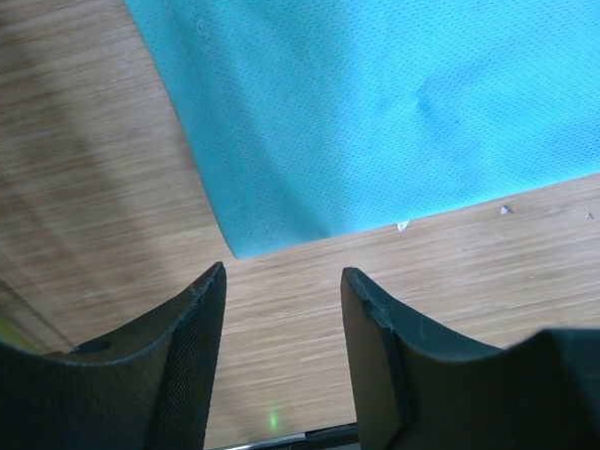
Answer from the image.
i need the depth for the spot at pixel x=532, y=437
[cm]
4.1 centimetres

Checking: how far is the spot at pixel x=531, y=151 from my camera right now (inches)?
6.0 inches

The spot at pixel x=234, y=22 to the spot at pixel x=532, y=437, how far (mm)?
117 millimetres

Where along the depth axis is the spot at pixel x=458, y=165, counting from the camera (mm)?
152 millimetres

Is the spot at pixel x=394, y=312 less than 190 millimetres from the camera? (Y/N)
Y

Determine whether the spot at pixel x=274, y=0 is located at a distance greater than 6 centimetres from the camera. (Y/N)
Y

